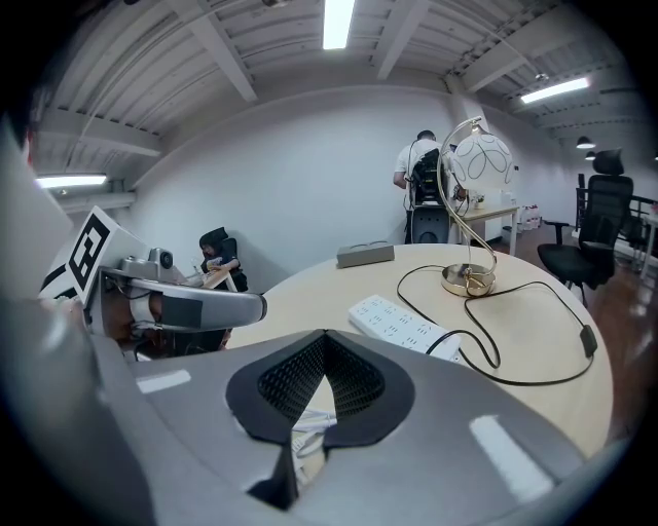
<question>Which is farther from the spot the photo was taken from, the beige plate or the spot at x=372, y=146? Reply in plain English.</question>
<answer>I can't tell, because I don't see any beige plate.</answer>
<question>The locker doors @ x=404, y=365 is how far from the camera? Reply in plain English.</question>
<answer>I can't find the locker doors in this picture.</answer>
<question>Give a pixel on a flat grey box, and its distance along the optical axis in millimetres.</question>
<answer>x=366, y=253, 611 millimeters</answer>
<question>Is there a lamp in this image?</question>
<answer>Yes.</answer>
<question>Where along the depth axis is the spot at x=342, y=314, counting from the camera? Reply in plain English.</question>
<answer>The camera sees the spot at x=342, y=314 at a depth of 365 millimeters.</answer>
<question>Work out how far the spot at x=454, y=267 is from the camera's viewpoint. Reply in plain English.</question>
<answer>The spot at x=454, y=267 sits 378 millimeters from the camera.</answer>
